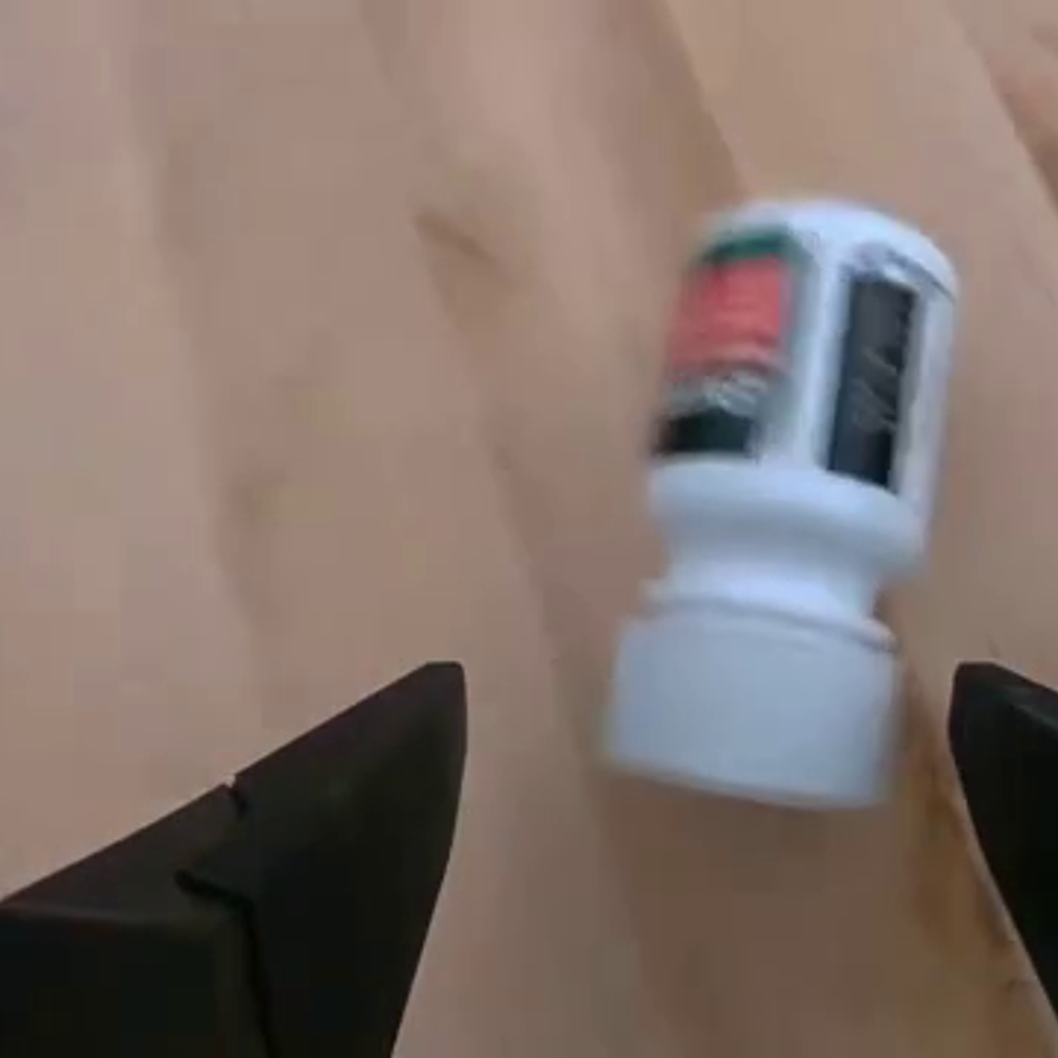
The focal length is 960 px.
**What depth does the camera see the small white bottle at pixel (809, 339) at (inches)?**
Relative to the camera, the small white bottle at pixel (809, 339) sits at a depth of 4.2 inches.

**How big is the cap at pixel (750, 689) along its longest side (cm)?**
The true length of the cap at pixel (750, 689), not its pixel size, is 3.2 centimeters.

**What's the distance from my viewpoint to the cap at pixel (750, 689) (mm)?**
Relative to the camera, the cap at pixel (750, 689) sits at a depth of 101 millimeters.

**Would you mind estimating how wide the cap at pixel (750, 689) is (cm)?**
Side to side, the width of the cap at pixel (750, 689) is about 2.0 centimeters.

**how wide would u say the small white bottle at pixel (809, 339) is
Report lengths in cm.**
Measured across, the small white bottle at pixel (809, 339) comes to 3.2 centimeters.

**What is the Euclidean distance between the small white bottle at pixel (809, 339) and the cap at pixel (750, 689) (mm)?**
Measured in 3D, the distance from the small white bottle at pixel (809, 339) to the cap at pixel (750, 689) is 39 millimeters.

